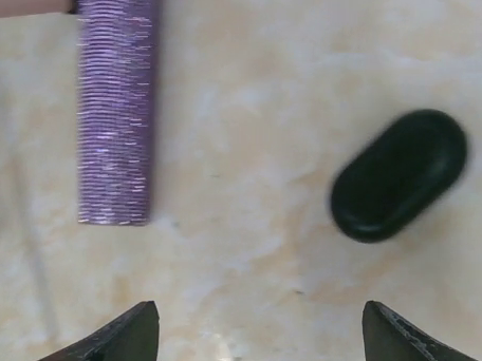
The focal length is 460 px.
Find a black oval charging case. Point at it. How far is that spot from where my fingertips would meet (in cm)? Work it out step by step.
Where the fingertips would meet: pixel (260, 311), depth ≈ 14.9 cm
Black oval charging case: pixel (402, 173), depth ≈ 19.3 cm
Ahead = object depth - fingertip depth = 19.3 - 14.9 = 4.4 cm
Right of the fingertips ≈ 5.8 cm
Down from the fingertips ≈ -5.2 cm
Distance = √(ahead² + right² + down²) = √(4.4² + 5.8² + (-5.2)²) = 8.9 cm
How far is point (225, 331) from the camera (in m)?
0.251
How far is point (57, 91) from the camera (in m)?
0.304
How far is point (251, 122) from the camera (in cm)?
24.6
